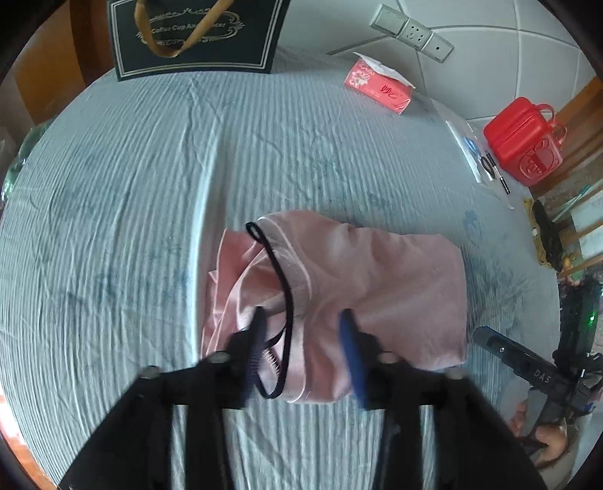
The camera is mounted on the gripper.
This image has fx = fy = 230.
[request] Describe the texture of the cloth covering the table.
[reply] ribbed, with wrinkled lines
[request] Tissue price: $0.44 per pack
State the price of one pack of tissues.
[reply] $0.44
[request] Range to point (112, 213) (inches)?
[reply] It's 6.9 inches away.
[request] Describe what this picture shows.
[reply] Two black gripper arms reach toward a pink garment with a black cord on a cloth-covered table, with various items around the edges.
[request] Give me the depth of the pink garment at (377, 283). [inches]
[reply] I'd say 7.5 inches.
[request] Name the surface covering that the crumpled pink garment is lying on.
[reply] a blue-grey cloth
